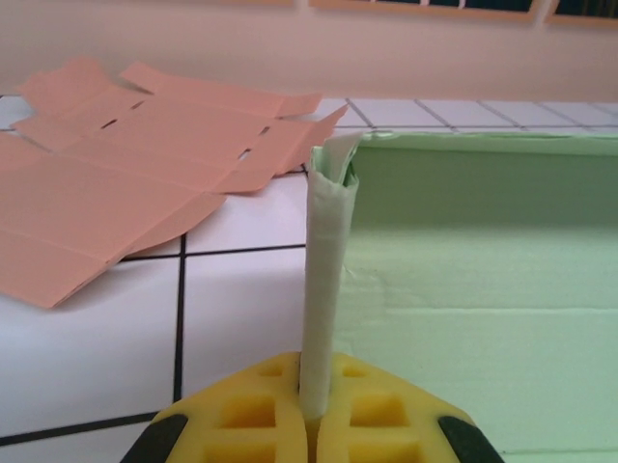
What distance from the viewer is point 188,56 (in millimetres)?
468

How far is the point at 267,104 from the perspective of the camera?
0.404m

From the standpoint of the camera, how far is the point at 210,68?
1.579ft

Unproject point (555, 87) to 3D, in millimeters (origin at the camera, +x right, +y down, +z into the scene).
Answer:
(402, -237, 611)

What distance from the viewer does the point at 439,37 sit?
1.719ft

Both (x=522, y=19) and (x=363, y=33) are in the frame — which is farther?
(x=522, y=19)

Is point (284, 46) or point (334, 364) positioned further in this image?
point (284, 46)

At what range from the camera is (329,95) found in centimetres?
53.5

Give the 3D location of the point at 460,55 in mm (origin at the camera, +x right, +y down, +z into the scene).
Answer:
(220, -257, 545)

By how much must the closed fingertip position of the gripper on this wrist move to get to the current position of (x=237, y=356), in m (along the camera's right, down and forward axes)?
(-0.034, 0.023, 0.085)

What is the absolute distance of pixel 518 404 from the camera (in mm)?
138

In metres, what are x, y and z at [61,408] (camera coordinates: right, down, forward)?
(-0.099, 0.070, 0.152)

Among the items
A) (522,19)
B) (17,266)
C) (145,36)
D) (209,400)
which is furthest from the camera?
(522,19)

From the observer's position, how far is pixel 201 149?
34.3cm

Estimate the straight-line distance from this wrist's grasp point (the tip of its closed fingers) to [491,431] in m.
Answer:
0.085

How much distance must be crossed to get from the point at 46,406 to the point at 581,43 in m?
0.767

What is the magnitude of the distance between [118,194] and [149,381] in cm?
16.0

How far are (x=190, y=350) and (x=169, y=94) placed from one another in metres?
0.333

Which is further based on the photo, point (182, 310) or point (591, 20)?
point (591, 20)

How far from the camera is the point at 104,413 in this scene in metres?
0.152

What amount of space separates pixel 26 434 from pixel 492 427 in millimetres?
173

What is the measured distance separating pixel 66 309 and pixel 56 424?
62 mm

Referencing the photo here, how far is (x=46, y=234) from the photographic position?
0.731 feet

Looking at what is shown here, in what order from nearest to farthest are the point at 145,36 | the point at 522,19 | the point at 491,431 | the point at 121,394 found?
the point at 491,431 → the point at 121,394 → the point at 145,36 → the point at 522,19

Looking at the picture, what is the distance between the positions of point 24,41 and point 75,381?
440mm

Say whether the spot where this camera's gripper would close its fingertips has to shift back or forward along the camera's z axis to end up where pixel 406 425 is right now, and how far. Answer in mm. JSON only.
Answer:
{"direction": "back", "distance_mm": 31}

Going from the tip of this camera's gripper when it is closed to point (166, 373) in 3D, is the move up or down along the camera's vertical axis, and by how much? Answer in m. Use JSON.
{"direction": "down", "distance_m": 0.028}
